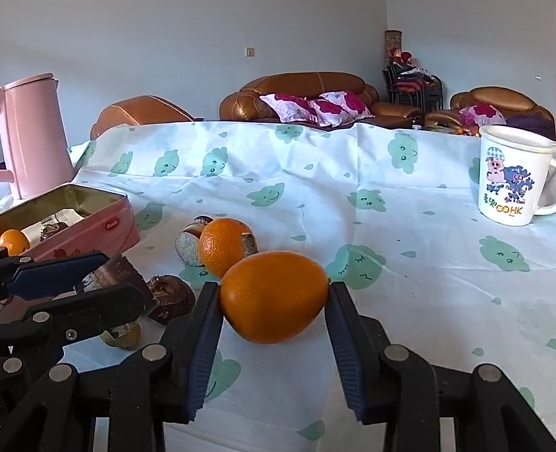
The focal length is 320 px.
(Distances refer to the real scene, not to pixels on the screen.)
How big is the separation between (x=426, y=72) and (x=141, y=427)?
4.565m

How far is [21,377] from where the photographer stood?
0.211ft

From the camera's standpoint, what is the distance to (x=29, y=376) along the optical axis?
68 millimetres

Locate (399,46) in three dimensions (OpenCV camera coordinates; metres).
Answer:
(1.795, -2.582, 3.942)

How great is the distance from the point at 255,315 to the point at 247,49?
3190 mm

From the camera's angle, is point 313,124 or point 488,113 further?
point 488,113

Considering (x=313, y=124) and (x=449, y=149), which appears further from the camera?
(x=313, y=124)

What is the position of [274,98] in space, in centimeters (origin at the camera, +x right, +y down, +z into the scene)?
(-2.6, -108.0, 259.1)

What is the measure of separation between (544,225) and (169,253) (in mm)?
404

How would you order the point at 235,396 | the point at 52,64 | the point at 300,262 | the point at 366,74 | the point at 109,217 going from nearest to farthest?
the point at 300,262 → the point at 235,396 → the point at 109,217 → the point at 52,64 → the point at 366,74

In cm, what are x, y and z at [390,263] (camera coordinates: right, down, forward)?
(9.1, 3.1, 24.9)

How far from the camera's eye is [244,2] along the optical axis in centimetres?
256.0

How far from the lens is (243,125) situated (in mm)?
505

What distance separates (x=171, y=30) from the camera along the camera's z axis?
225.4 centimetres

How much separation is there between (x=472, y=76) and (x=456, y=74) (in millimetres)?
233

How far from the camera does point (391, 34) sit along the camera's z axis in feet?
12.960

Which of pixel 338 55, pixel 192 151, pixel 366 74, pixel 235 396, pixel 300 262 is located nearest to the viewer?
pixel 300 262

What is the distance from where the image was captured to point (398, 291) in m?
0.219

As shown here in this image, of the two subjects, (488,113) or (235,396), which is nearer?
(235,396)

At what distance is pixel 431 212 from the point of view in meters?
0.332

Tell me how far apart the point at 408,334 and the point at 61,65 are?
2.659 m

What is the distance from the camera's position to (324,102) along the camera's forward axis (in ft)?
9.264

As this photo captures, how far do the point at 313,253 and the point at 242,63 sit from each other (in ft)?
9.798
